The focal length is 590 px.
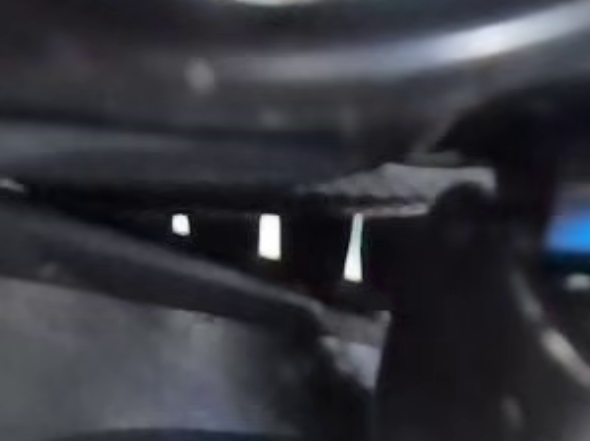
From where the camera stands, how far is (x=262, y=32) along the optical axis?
1.85 inches

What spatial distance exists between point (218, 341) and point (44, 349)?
0.032 meters

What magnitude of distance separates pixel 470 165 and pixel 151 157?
0.101 feet

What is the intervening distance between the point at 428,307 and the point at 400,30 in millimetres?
29

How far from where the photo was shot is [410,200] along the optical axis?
0.081 metres

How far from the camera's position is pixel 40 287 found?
104mm

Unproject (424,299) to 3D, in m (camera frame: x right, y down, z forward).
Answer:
(0.014, 0.009, 0.066)

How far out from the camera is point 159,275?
0.101m

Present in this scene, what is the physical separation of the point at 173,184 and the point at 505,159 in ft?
0.108

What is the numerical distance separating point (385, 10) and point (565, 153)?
20 mm

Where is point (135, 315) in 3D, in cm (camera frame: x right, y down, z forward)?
(-2.9, 1.7, 10.6)

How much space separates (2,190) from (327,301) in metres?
0.060

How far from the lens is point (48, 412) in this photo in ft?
0.343

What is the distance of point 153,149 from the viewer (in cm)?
5.3

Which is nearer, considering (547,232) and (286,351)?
(547,232)

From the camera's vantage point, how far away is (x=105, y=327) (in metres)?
0.106

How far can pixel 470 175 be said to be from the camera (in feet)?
0.222

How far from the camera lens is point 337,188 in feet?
0.272

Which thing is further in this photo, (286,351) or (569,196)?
(286,351)

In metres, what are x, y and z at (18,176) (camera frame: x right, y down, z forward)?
(-0.029, -0.004, 0.062)

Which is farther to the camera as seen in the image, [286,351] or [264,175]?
[286,351]
